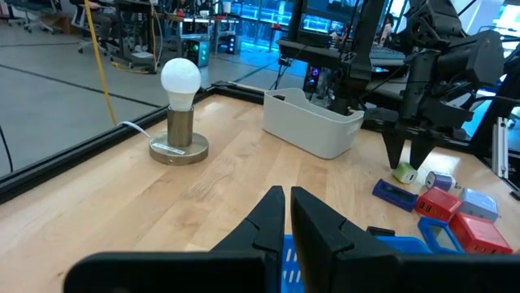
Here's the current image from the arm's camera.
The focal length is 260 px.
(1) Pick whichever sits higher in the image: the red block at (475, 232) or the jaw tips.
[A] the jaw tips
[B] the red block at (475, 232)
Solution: [A] the jaw tips
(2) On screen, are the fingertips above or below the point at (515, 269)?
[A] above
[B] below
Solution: [A] above
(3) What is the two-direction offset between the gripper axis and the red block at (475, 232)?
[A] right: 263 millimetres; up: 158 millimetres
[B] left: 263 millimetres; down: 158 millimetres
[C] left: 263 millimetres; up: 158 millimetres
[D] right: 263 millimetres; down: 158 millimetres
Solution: [D] right: 263 millimetres; down: 158 millimetres
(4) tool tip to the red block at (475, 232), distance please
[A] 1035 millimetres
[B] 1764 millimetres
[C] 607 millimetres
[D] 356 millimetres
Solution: [D] 356 millimetres
